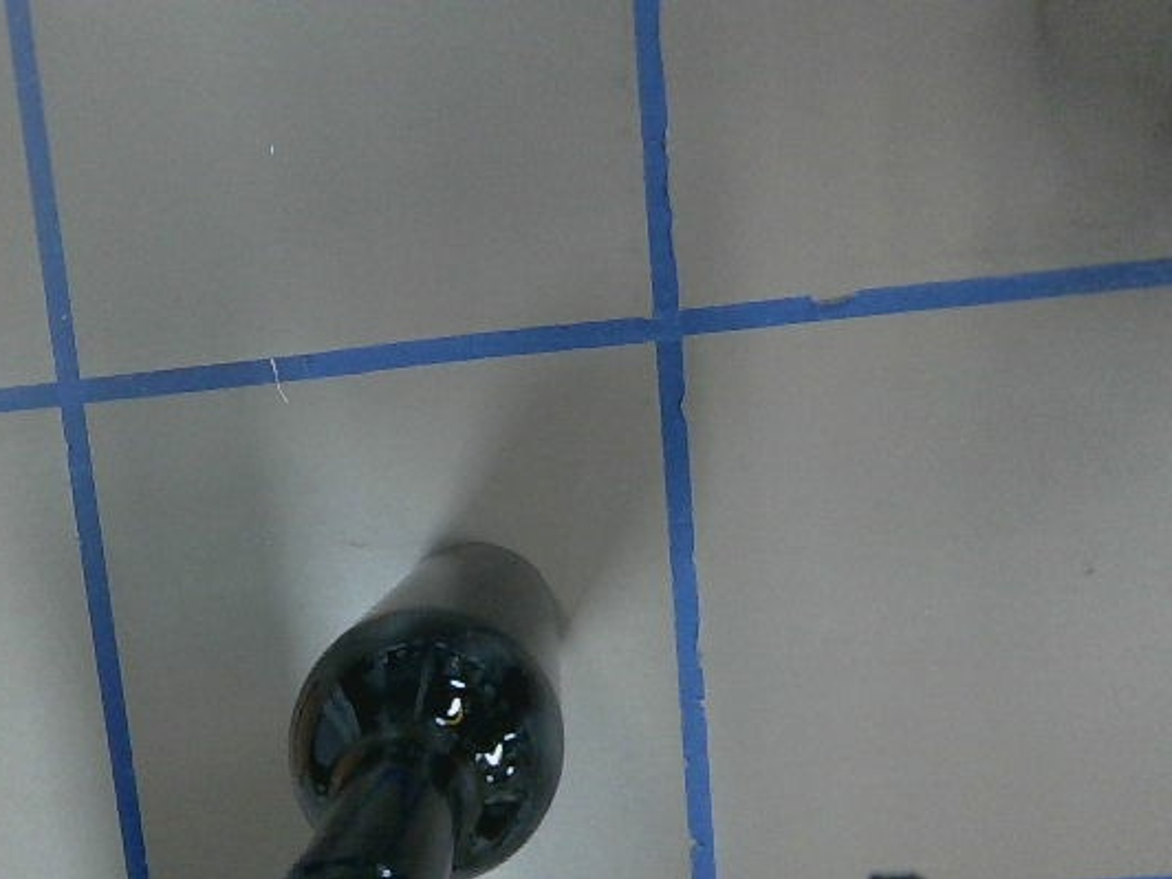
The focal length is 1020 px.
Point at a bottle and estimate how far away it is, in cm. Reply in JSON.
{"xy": [426, 725], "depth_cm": 24.4}
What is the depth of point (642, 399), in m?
0.40
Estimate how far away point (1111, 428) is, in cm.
38.4
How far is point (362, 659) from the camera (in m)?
0.26
